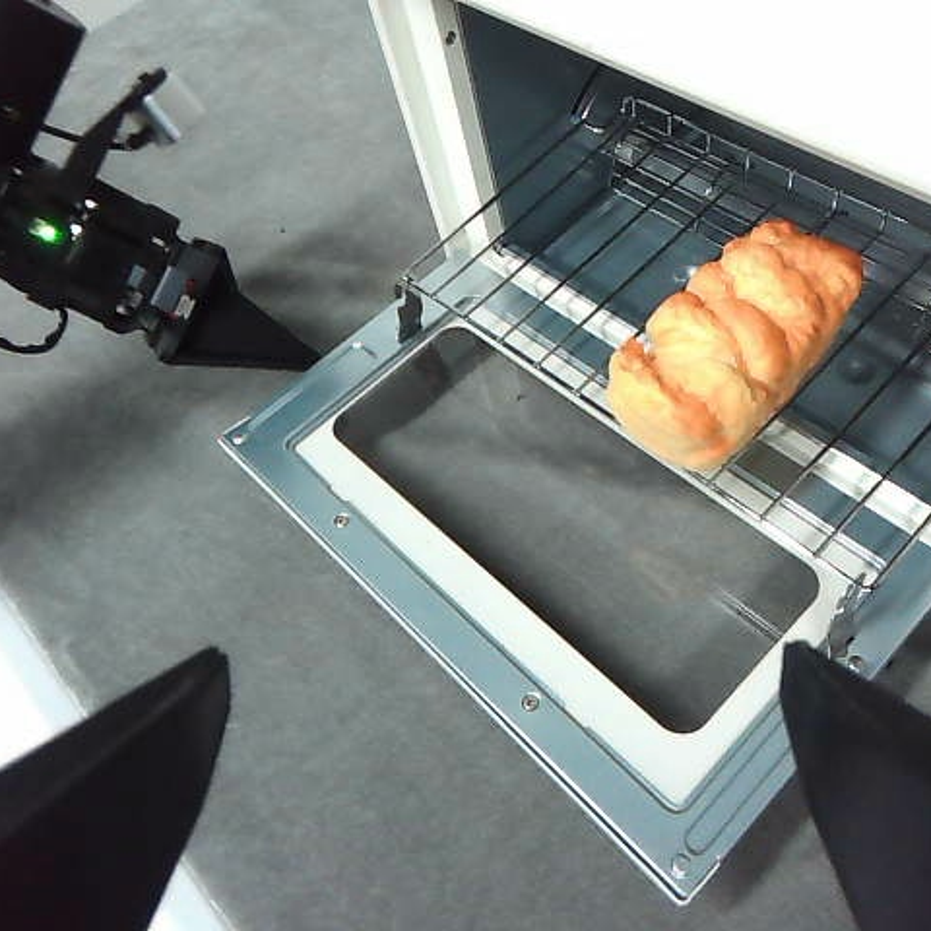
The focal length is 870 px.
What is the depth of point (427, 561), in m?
0.379
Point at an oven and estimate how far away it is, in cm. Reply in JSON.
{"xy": [611, 596], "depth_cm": 39.7}
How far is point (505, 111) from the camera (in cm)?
41.8
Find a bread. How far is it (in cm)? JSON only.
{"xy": [732, 344], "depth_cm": 31.5}
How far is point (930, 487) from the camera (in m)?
0.384
